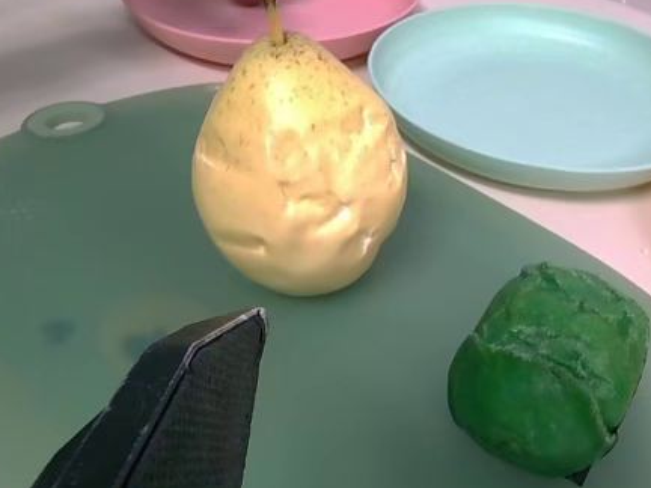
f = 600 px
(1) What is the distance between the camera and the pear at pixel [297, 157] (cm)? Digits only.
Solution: 17.3
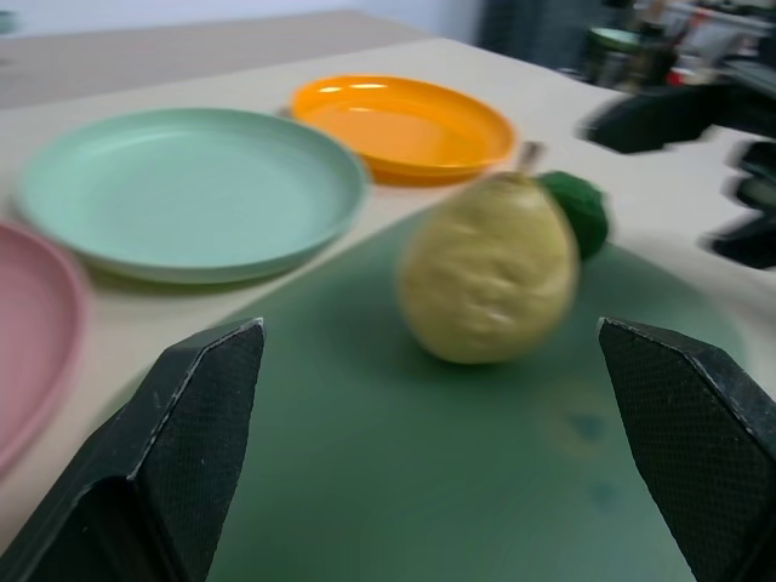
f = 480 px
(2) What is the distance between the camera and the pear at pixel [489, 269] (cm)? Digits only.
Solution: 17.7
